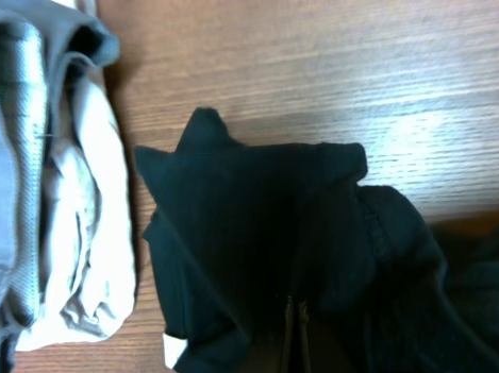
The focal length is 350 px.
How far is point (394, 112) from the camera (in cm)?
26.2
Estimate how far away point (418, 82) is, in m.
0.259
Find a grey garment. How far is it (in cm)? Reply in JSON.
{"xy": [18, 35], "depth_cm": 17.9}
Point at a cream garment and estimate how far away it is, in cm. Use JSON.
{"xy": [87, 272], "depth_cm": 26.5}
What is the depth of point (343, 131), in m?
0.268
